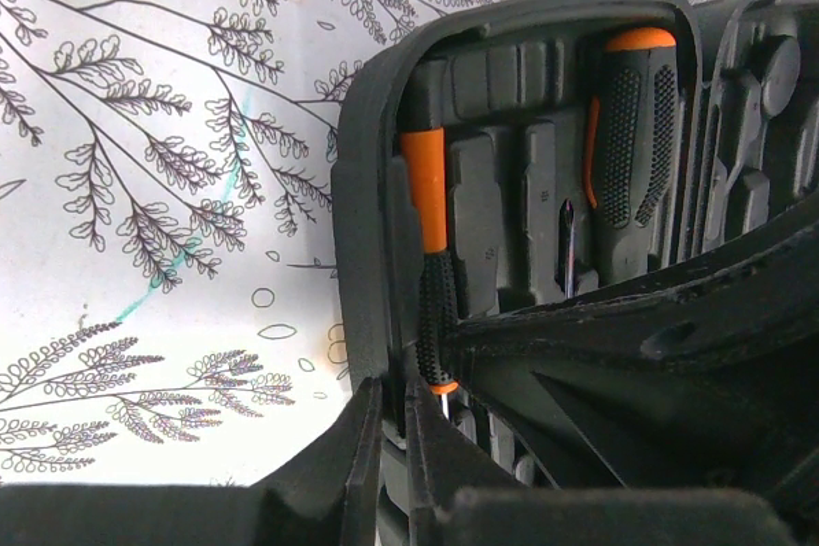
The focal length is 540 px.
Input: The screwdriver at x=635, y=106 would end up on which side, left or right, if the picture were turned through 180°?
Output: left
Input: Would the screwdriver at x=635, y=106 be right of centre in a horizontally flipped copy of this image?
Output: no
